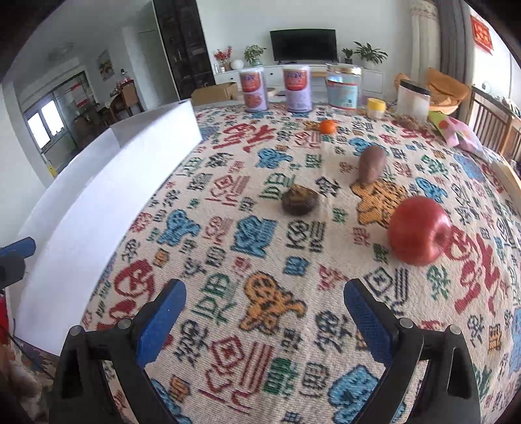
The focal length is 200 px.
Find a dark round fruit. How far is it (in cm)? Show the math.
Pixel: (300, 203)
Opposite edges: (282, 195), (316, 207)
Size in the image = √((316 - 282)² + (207 - 195)²) = 36 px
True size ≈ 3.9 cm
Depth = focal length · true size / size in the image = 200 · 3.9 / 36 = 21.7 cm
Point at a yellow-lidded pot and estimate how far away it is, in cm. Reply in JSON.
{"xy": [375, 108], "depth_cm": 35.9}
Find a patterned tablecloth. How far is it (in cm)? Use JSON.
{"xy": [227, 261], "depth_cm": 19.9}
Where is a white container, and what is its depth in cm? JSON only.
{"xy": [414, 101], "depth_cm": 29.8}
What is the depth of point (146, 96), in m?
3.044
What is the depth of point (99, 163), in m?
0.395
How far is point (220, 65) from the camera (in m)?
2.275
